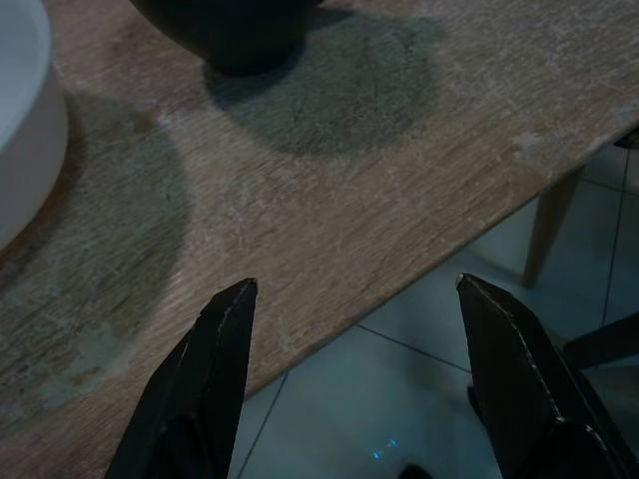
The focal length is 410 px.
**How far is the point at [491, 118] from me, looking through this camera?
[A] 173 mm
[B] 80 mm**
A

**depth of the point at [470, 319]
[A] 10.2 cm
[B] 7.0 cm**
A

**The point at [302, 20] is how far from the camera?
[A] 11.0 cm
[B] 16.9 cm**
B

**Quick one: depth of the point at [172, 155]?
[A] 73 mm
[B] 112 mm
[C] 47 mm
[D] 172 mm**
D

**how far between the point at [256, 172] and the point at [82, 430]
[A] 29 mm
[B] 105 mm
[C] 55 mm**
B

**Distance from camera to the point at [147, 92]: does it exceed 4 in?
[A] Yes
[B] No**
A

